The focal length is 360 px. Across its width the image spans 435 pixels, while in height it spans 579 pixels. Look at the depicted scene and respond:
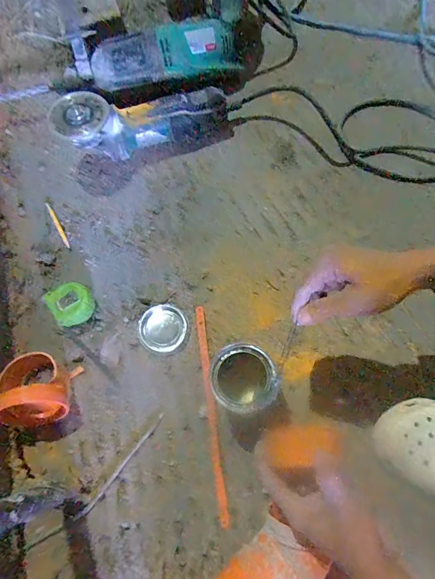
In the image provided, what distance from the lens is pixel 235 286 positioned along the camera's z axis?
1.925 feet

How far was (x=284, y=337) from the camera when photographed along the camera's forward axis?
545 millimetres

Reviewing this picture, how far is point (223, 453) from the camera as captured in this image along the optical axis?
19.83 inches

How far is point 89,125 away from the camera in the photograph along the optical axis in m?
0.61

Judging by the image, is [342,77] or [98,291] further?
[342,77]

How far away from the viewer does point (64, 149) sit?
614 millimetres

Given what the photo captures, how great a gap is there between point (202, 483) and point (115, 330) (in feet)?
0.86

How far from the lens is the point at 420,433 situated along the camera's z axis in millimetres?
443

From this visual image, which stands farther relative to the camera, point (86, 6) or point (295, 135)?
point (86, 6)

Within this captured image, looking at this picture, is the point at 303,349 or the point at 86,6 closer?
the point at 303,349

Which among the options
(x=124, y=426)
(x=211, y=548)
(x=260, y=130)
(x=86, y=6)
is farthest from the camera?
(x=86, y=6)

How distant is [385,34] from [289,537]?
0.87 m

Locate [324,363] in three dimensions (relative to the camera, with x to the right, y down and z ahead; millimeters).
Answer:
(162, 113, 531)

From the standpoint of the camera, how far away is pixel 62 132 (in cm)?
60.8

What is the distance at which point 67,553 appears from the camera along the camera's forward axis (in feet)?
1.57

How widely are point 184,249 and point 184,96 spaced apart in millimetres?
259

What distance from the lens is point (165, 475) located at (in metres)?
0.50

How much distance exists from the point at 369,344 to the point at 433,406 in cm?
11.5

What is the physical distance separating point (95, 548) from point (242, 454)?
235 mm

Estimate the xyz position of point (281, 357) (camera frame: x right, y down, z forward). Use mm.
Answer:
(97, 105, 537)

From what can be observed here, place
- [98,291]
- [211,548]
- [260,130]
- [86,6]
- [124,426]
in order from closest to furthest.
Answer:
[211,548] → [124,426] → [98,291] → [260,130] → [86,6]

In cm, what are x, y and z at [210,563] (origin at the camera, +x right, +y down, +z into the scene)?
(-0.9, 36.1, 45.5)

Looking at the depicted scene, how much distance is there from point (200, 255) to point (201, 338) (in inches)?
5.85
